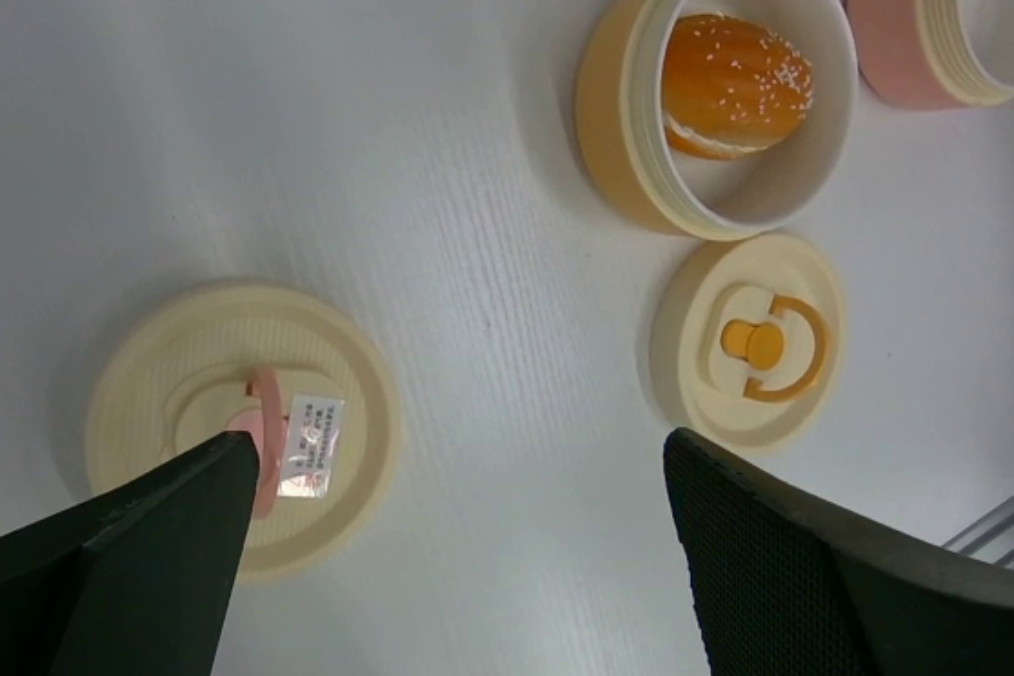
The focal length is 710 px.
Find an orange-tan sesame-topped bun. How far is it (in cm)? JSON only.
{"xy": [736, 84], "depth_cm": 27.3}
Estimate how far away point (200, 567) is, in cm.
11.9
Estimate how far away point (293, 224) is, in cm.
26.8
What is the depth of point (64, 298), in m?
0.241
